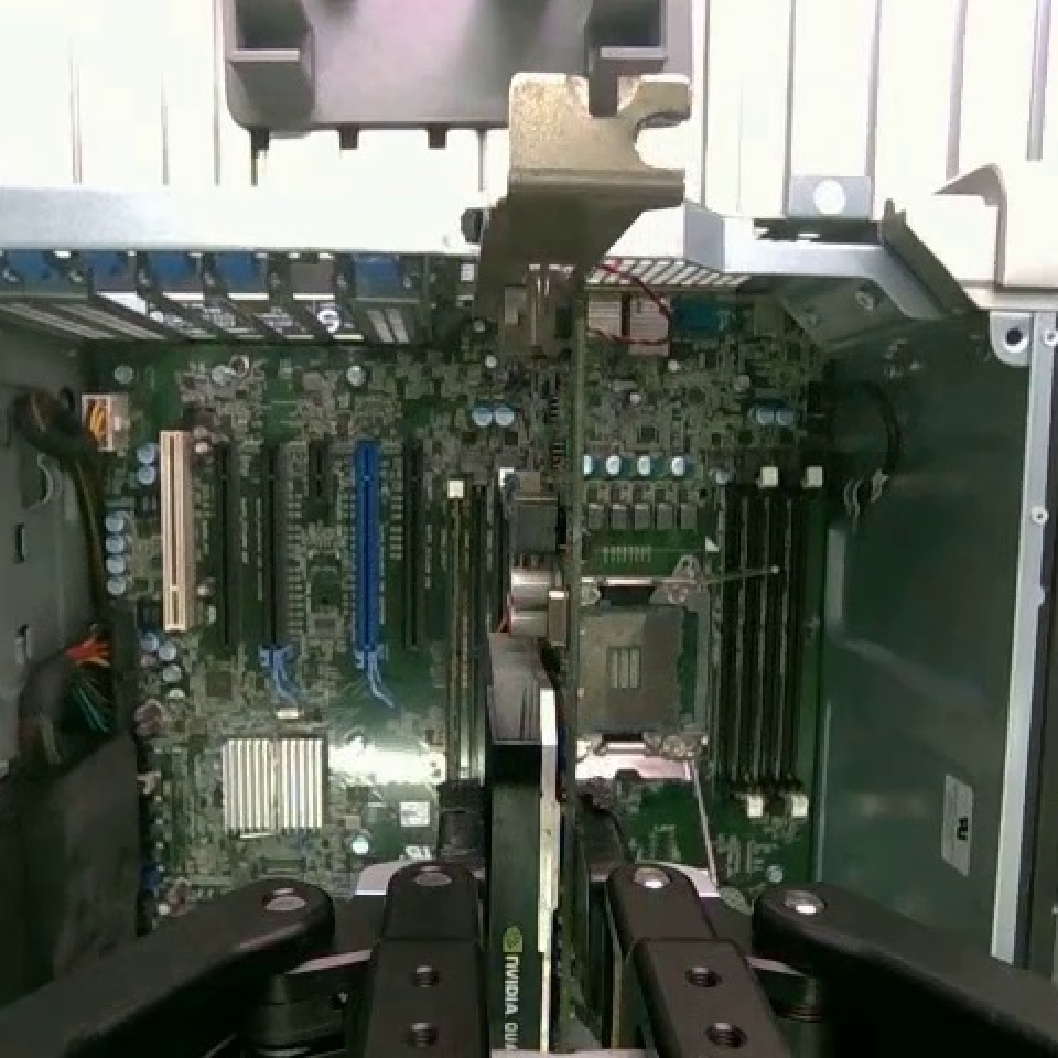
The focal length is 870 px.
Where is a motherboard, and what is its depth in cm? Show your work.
Pixel: (327, 508)
Edge pixels: (126, 616), (819, 591)
Size in the image = sqrt((819 - 126)^2 + (616 - 591)^2) = 693 px
Real size ≈ 31.0 cm
Depth = focal length * real size / size in the image = 870 * 31.0 / 693 = 38.9 cm
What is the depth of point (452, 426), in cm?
38.2
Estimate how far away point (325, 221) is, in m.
0.23
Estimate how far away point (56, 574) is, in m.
0.35
